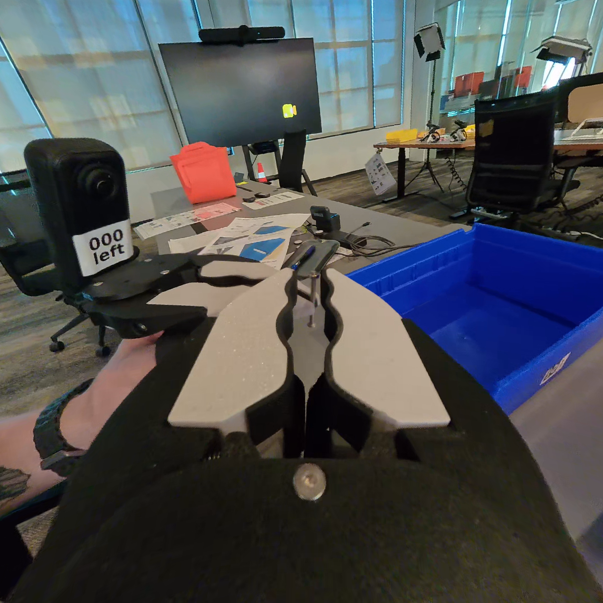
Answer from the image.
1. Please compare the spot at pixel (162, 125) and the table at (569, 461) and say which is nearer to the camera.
The table at (569, 461)
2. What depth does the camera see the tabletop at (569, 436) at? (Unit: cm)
25.5 centimeters
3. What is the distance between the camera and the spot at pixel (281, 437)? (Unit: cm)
27.5 centimeters
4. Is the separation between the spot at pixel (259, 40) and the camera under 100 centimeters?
No
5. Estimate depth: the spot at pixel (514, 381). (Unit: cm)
20.3 centimeters
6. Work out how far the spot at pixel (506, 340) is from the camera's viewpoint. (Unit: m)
0.359 meters
